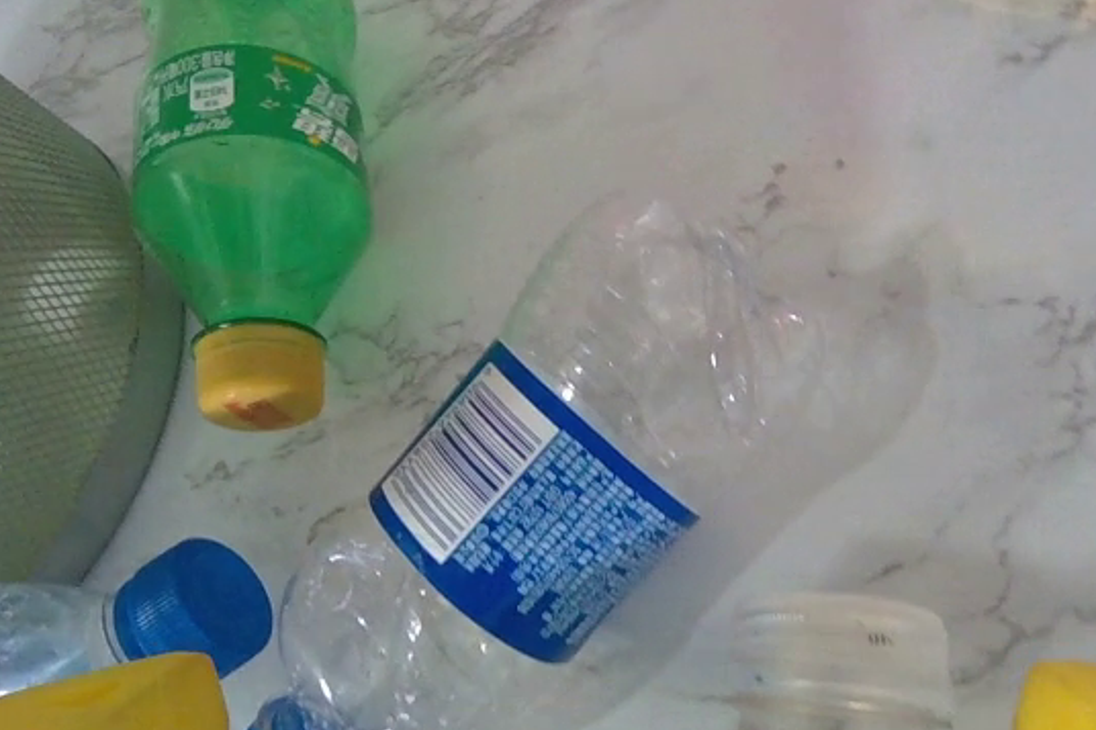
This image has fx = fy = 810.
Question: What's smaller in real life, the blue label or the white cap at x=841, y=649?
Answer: white cap

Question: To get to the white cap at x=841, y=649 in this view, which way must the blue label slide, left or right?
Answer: right

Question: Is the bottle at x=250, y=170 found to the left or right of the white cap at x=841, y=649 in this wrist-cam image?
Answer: left

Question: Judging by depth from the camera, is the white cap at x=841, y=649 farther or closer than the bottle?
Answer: closer

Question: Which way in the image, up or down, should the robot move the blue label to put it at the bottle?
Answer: up

